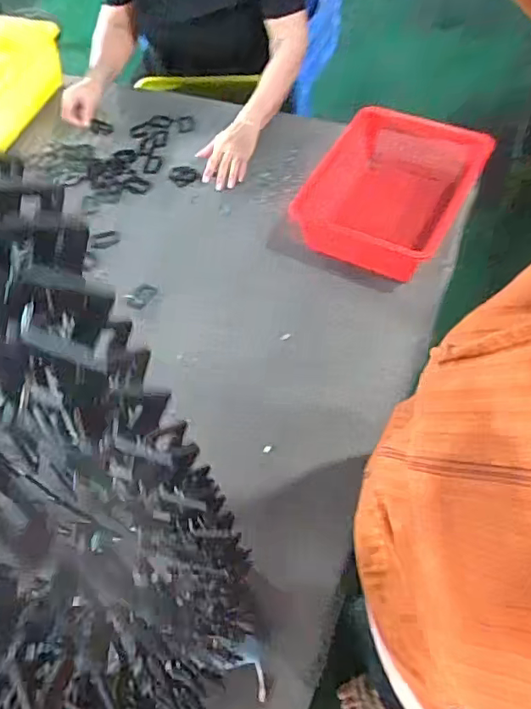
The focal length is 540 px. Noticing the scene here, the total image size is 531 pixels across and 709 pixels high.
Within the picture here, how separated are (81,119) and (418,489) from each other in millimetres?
1149

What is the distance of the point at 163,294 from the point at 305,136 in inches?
20.42

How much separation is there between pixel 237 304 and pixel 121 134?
0.551m

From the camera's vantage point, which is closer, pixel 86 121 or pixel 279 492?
pixel 279 492

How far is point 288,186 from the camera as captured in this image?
110.5 centimetres

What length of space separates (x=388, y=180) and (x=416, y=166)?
0.059m

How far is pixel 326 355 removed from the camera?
873 mm

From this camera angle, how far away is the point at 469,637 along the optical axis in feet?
0.778

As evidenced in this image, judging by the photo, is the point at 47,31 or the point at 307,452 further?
the point at 47,31

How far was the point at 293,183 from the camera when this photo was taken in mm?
1113

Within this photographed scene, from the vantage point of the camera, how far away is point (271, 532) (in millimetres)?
712

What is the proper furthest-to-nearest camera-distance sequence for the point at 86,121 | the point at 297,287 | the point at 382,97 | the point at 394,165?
the point at 382,97, the point at 86,121, the point at 394,165, the point at 297,287

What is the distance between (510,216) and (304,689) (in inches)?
57.46

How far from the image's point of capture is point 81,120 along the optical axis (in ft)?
3.790

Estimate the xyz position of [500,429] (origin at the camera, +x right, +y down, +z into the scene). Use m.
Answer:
(0.098, 0.031, 0.231)

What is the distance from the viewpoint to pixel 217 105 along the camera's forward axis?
1.248m

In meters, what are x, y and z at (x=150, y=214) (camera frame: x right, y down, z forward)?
(-0.229, -0.278, 1.068)

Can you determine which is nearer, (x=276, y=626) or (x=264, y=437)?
(x=276, y=626)

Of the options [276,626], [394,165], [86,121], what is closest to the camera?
[276,626]

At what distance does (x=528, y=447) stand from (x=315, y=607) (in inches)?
21.16

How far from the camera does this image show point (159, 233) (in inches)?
40.68

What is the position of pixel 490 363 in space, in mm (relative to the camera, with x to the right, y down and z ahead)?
(96, 4, 236)

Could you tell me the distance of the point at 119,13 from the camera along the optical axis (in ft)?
4.094
